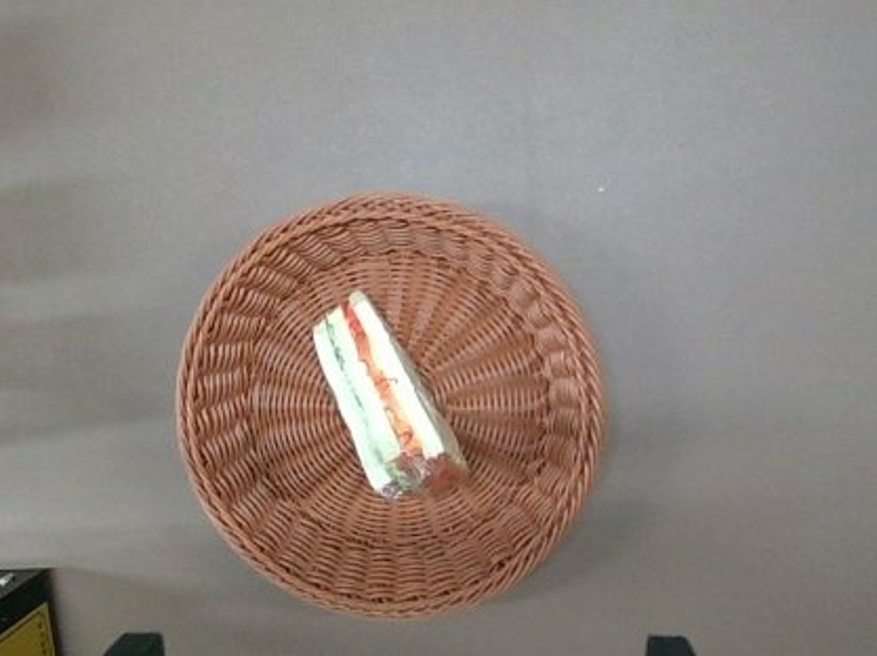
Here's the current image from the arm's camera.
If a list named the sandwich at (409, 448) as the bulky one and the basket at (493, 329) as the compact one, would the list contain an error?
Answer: Yes
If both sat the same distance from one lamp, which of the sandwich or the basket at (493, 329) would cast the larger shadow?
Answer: The basket
